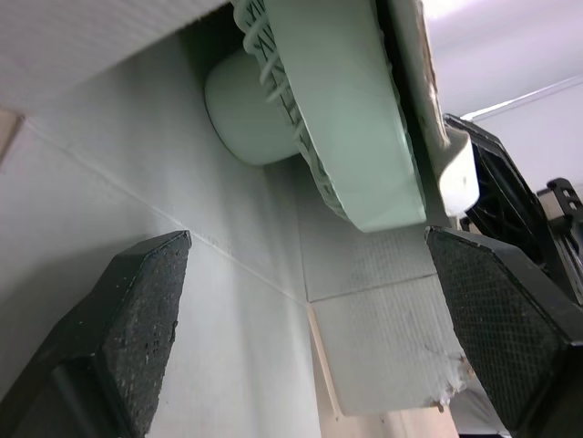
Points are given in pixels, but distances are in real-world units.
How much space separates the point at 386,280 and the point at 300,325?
0.051 metres

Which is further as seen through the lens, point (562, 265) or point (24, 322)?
point (562, 265)

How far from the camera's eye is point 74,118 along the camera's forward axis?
87mm

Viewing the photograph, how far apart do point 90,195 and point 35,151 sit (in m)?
0.015

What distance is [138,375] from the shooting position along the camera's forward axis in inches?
2.59

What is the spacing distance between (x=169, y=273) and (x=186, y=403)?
0.037 meters

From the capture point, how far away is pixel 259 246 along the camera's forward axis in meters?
0.163

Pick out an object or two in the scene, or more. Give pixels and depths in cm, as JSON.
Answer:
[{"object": "pale green fan", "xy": [346, 119], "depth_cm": 8.8}]

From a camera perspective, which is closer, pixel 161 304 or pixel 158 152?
pixel 161 304

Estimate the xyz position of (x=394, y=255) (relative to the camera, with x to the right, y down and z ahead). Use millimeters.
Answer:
(55, 20, 190)

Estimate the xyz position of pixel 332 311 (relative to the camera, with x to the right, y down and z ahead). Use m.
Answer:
(0.023, 0.052, 0.198)

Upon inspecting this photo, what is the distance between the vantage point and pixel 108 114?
0.098 meters

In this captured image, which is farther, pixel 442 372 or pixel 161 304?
pixel 442 372

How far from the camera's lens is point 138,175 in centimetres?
10.3

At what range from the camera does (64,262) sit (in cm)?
7.4

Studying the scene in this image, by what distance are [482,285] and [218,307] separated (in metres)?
0.081

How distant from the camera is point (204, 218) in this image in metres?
0.127

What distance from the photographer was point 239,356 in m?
0.124
